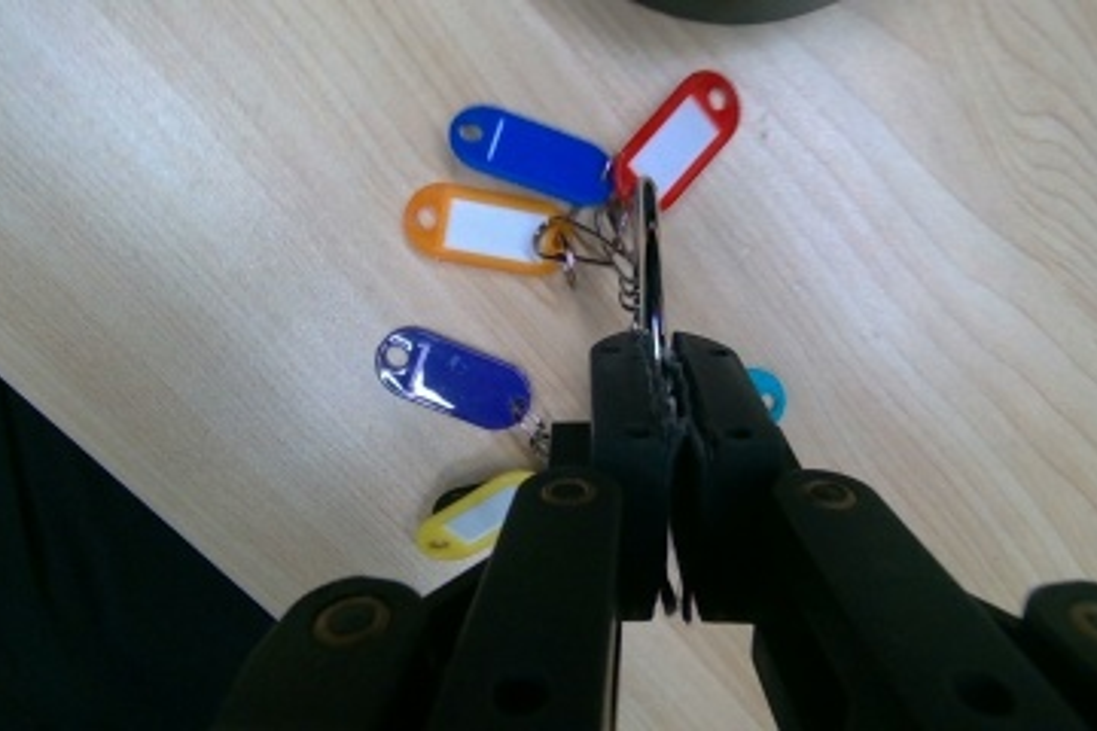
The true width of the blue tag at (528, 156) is 1.8 centimetres.
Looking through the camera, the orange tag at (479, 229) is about 19.1 centimetres away.
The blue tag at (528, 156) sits 18.4 centimetres from the camera.
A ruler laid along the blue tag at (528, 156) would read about 4.5 centimetres.
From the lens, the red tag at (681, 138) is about 19.2 centimetres away.
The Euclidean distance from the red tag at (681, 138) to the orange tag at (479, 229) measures 6.4 centimetres.
